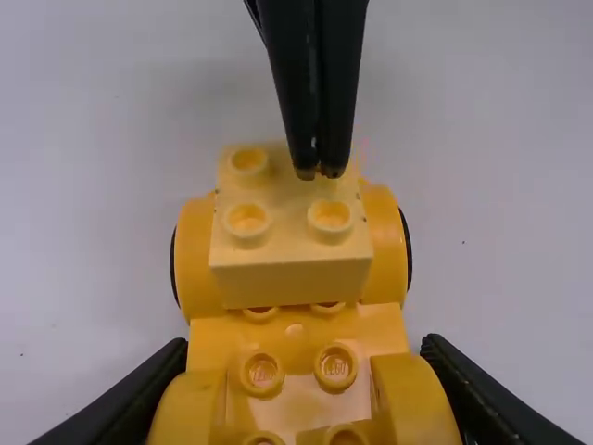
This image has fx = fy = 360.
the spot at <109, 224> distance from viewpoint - 124 mm.
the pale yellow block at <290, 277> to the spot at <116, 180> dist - 95 mm.
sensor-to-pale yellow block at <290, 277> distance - 73 mm.
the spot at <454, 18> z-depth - 189 mm.
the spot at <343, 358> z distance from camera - 79 mm.
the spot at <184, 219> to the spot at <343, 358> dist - 49 mm.
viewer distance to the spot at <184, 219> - 87 mm.
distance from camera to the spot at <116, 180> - 134 mm.
